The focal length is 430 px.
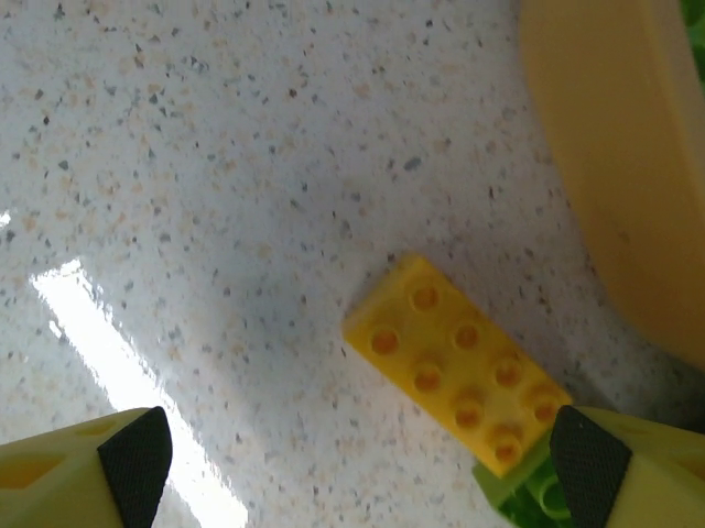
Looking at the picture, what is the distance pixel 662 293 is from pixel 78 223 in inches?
6.17

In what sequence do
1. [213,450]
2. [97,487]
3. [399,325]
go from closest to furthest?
1. [97,487]
2. [399,325]
3. [213,450]

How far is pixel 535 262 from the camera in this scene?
138 millimetres

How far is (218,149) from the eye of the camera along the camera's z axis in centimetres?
12.6

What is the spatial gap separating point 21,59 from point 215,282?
8.1cm

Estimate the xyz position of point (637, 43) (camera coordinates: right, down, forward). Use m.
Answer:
(0.049, -0.039, 0.074)

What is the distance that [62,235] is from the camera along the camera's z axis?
0.13 metres

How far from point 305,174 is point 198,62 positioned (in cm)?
4.4

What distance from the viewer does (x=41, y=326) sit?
0.13m

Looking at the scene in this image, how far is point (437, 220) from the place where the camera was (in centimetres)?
13.4

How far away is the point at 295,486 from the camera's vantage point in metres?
0.14

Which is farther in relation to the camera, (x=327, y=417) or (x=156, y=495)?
(x=327, y=417)

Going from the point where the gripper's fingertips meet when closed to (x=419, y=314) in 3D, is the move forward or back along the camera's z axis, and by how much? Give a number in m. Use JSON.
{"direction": "forward", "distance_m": 0.021}

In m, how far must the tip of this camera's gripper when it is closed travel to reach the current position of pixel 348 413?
0.05

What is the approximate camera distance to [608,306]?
0.467ft

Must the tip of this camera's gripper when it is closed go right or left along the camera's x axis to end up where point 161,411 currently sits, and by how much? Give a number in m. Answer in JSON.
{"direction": "left", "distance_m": 0.042}

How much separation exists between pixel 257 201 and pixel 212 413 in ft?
0.22

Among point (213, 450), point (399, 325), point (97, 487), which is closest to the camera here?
point (97, 487)

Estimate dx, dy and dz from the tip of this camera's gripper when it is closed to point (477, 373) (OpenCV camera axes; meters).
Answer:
(0.033, -0.005, 0.027)

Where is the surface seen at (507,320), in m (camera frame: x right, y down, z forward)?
(0.050, 0.017, 0.140)

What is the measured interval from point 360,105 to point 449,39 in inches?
1.31

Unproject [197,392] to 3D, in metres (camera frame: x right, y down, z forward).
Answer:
(-0.049, 0.039, 0.135)

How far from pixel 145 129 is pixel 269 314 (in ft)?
0.21

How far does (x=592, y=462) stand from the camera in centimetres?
7.8

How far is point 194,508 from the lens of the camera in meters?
0.14

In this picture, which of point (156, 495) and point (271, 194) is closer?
point (156, 495)

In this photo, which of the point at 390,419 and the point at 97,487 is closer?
the point at 97,487
